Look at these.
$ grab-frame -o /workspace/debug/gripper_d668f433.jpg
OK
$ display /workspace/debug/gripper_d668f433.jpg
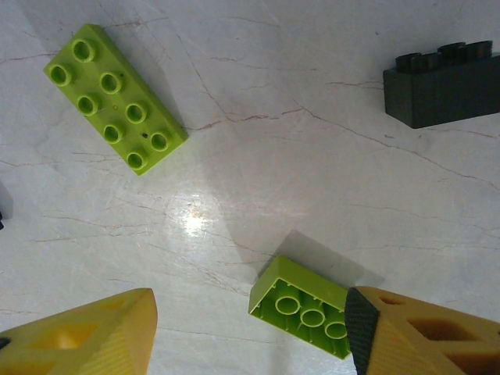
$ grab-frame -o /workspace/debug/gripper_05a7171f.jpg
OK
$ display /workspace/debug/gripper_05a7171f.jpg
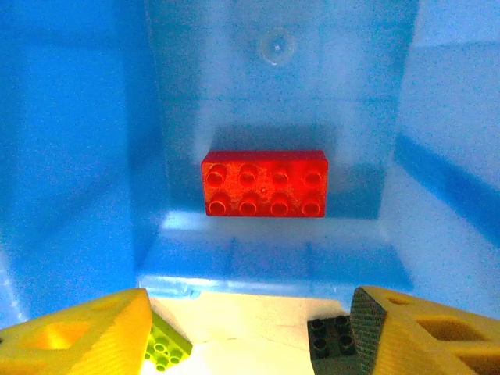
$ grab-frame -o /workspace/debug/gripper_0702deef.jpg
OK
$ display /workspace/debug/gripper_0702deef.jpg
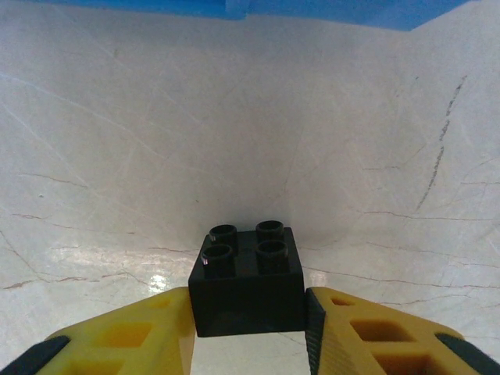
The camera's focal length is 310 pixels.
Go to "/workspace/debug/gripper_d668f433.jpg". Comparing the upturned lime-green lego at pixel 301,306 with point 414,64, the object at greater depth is the upturned lime-green lego at pixel 301,306.
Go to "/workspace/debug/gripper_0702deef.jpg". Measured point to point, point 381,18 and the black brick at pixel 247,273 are 3.3 inches apart.
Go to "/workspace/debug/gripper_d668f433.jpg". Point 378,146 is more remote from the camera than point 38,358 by 3.5 inches.
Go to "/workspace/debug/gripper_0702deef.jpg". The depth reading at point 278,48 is 3.8 inches.
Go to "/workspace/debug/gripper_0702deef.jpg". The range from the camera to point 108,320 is 2.8 inches.
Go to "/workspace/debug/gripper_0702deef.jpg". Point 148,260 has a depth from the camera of 4.7 inches.
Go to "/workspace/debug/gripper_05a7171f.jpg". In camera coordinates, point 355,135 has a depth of 6.4 inches.
